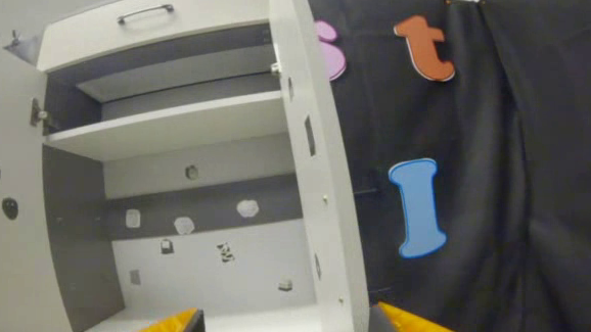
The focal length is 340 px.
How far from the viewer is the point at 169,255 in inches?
29.22

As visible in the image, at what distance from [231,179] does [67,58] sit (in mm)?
494

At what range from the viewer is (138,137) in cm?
59.8

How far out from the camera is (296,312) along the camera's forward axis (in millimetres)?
647

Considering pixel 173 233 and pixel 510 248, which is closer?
pixel 173 233

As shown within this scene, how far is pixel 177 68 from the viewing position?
0.665m

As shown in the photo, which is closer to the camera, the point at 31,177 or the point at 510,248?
the point at 31,177

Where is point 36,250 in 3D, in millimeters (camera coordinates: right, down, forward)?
(-427, 156, 399)

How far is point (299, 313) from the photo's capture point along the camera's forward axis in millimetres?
627

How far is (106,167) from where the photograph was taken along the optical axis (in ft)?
2.434

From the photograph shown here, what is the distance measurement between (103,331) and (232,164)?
0.533m

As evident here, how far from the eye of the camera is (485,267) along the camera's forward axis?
85.9 cm

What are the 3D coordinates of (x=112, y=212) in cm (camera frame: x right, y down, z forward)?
(-46.4, 13.3, 73.3)

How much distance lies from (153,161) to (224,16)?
1.457 feet

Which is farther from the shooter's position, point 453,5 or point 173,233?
point 453,5

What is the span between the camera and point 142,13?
20.93 inches

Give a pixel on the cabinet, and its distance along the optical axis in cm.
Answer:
(178, 138), 66.5 cm

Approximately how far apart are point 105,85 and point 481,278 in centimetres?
120.6
